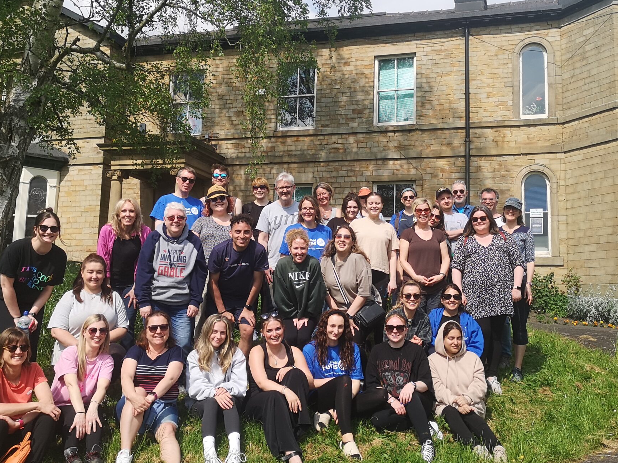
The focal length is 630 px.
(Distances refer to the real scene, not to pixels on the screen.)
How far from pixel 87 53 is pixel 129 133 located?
181cm

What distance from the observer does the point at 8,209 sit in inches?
427

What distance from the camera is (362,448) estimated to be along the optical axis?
574cm

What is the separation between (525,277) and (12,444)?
5378 millimetres

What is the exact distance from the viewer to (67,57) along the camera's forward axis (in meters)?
16.5

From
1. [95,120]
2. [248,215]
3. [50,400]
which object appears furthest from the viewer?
[95,120]

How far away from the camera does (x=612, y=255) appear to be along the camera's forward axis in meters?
14.2

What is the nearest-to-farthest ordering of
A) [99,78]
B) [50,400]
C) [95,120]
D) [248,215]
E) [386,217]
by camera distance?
1. [50,400]
2. [248,215]
3. [99,78]
4. [95,120]
5. [386,217]

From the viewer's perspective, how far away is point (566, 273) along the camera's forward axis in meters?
15.2

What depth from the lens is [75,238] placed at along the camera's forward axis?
17.9m

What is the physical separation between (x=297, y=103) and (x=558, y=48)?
7105 millimetres

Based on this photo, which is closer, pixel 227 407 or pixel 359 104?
pixel 227 407

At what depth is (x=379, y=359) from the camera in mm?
6018

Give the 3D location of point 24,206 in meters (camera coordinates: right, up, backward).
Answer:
(-8.06, 0.72, -18.20)

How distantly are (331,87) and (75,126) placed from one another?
7.55 m

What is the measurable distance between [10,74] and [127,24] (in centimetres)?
232

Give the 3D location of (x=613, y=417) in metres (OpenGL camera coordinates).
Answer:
(3.06, -1.86, -6.33)

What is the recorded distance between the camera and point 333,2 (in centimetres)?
1496

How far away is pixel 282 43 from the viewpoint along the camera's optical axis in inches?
498

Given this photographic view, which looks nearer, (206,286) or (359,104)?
(206,286)

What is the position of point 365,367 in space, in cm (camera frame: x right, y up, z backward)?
(56, -134, -627)

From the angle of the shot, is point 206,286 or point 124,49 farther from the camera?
point 124,49

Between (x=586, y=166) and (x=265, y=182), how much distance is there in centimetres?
1017
